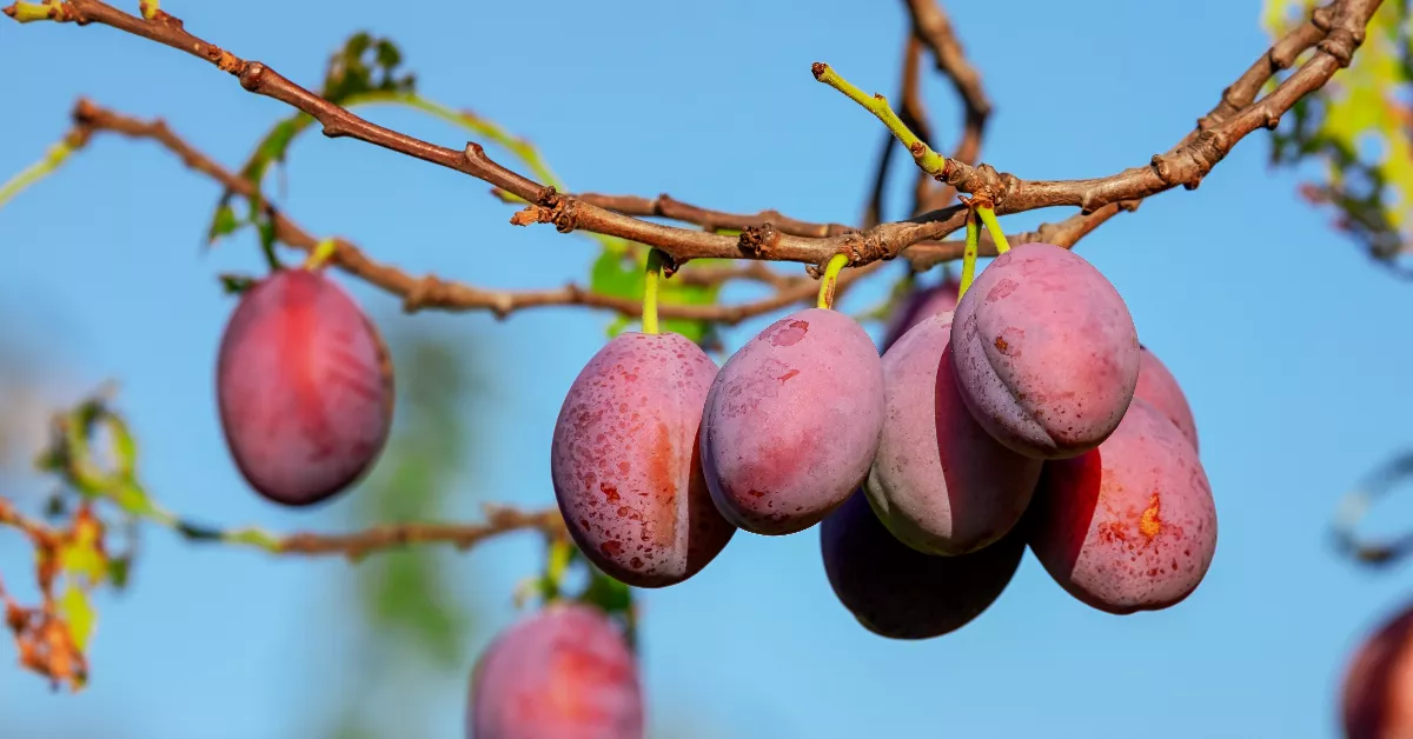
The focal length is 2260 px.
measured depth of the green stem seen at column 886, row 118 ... 395 mm.
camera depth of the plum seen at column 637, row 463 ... 409 mm.
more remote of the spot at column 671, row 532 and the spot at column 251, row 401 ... The spot at column 251, row 401.
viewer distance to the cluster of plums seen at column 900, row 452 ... 398 mm.
